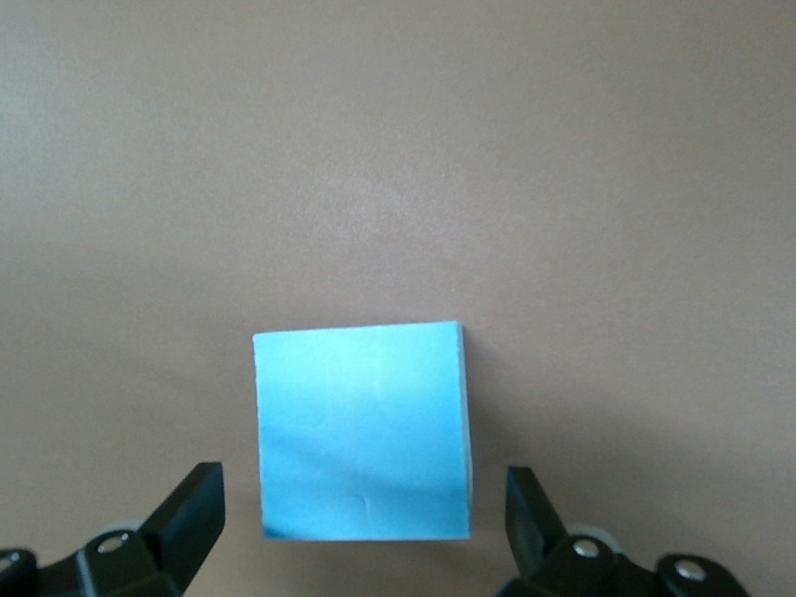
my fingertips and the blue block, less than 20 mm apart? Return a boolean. false
